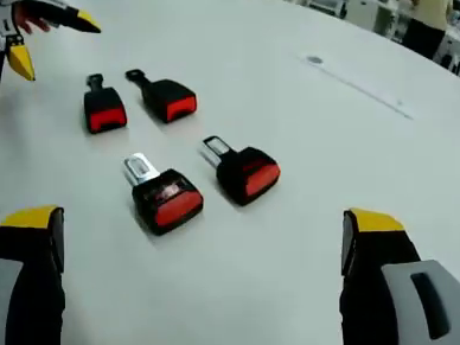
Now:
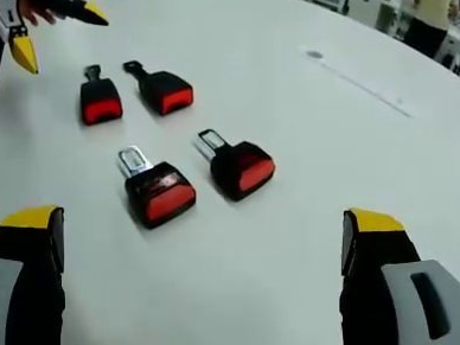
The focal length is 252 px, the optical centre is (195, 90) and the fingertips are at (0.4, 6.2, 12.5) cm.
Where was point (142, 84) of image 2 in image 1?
[145, 92]
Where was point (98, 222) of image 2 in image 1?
[106, 229]
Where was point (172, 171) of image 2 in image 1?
[179, 178]
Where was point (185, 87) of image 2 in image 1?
[188, 94]
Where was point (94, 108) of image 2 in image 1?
[98, 117]
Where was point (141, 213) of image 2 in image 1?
[149, 221]
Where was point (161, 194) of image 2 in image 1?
[168, 200]
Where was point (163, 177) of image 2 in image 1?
[169, 184]
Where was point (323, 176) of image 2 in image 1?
[325, 178]
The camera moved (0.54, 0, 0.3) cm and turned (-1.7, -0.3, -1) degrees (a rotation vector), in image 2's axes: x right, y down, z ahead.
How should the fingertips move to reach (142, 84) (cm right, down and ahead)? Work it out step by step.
Match in image 1: (145, 92)
Lens distortion: small
Corrected for the turn = (145, 92) rotated by (1.7, 0.3, 1) degrees = (146, 84)
Disparity in x = 146 - 142 = 4 px, too small to triangulate
Depth ≈ 33.9 cm
Right of the camera = (x - centre x) * depth / focal length = (142 - 195) * 33.9 / 252 = -7.1 cm
Down from the camera = (y - centre y) * depth / focal length = (84 - 90) * 33.9 / 252 = -0.8 cm
From the fingertips = (right, down, depth) - fingertips = (-7.1, -0.8, 33.9) - (0.4, 6.2, 12.5) = (-7.5, -7.0, 21.4) cm
Between the fingers? no
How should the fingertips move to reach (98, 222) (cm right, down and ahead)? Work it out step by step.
Match in image 1: (106, 229)
Lens distortion: too large to triangulate
Depth ≈ 19.2 cm
Right of the camera ≈ -8.7 cm
Down from the camera ≈ 11.8 cm
From the fingertips = (right, down, depth) - fingertips = (-8.7, 11.8, 19.2) - (0.4, 6.2, 12.5) = (-9.1, 5.6, 6.7) cm
Between the fingers? no
